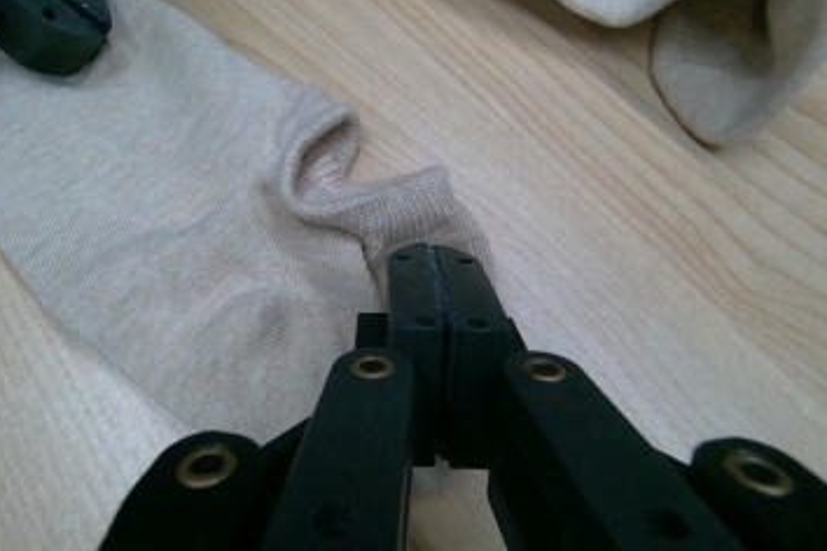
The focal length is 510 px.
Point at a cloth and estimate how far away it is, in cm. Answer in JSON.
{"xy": [146, 173], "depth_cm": 11.7}
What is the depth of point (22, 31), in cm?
12.1
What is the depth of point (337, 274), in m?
0.106
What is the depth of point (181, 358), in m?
0.097
